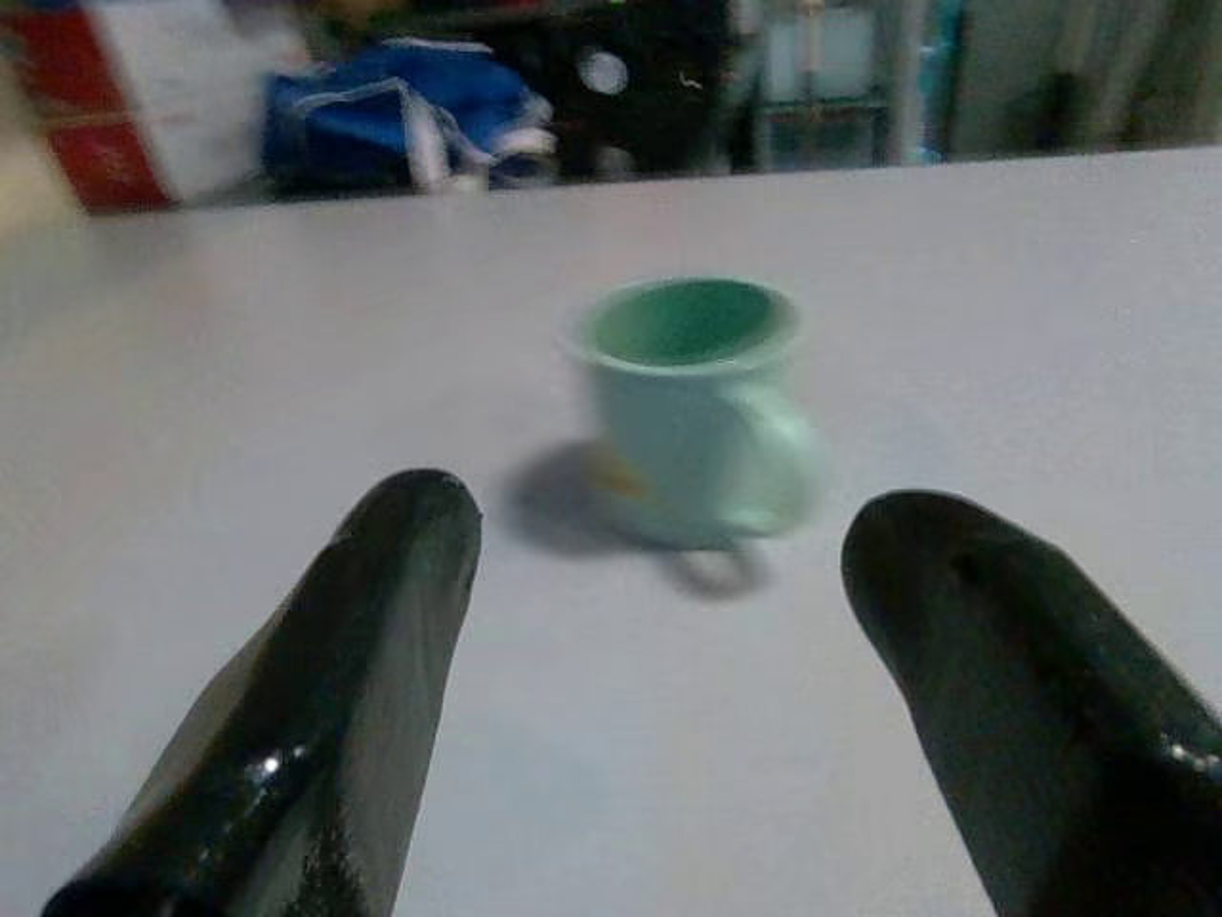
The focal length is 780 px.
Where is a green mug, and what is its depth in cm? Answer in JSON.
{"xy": [695, 405], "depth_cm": 25.1}
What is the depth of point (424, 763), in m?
0.087
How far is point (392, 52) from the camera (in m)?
0.826
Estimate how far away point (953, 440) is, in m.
0.319
